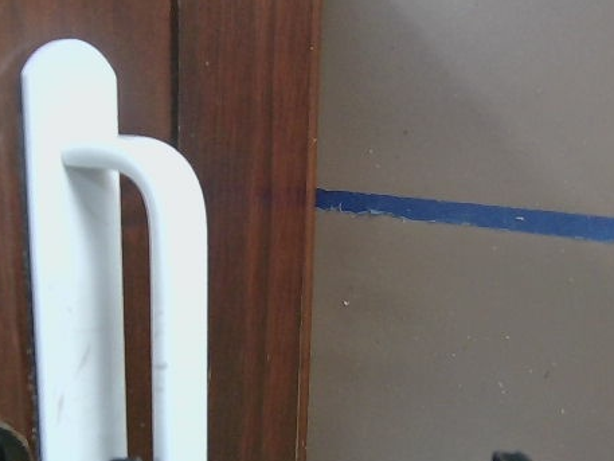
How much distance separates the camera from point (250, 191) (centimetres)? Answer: 23.3 cm
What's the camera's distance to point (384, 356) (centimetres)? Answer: 29.1 cm
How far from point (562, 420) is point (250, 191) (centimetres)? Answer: 16.0 cm
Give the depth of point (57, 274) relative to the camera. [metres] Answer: 0.139 m
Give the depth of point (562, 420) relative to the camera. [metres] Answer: 0.263 m
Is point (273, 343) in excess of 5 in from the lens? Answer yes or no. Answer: Yes
